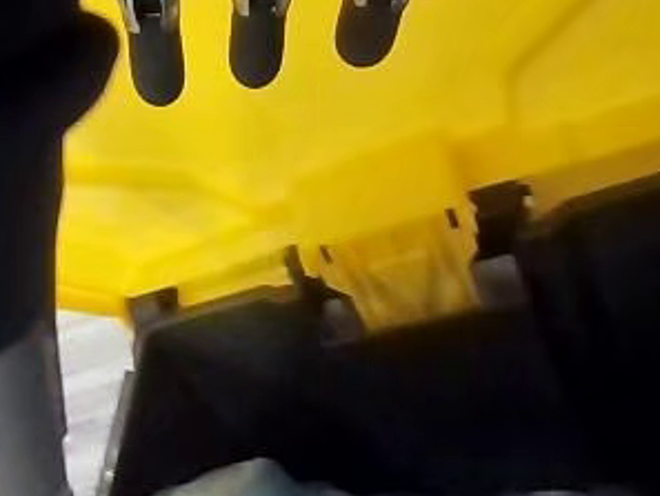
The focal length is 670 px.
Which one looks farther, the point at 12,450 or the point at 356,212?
the point at 356,212

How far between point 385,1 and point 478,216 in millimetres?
218

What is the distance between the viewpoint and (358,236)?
14.41 inches

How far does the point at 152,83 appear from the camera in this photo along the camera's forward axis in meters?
0.16

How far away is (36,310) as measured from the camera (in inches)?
2.45

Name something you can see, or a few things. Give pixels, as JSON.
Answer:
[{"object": "black trash can", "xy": [258, 419]}]

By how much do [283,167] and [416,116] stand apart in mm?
72

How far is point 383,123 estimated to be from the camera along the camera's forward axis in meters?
0.33

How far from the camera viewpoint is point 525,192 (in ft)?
1.15

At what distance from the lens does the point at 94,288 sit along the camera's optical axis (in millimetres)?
390

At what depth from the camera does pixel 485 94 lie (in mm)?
320

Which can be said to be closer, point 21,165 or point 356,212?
point 21,165

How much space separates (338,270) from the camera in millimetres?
378

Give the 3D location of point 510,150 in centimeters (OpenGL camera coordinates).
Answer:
(8.4, 4.8, -34.2)

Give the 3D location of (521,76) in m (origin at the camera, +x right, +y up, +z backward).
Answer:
(0.081, 0.076, -0.313)

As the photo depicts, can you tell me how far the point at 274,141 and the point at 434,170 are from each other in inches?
3.15

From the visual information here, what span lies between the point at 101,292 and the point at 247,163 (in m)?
0.13
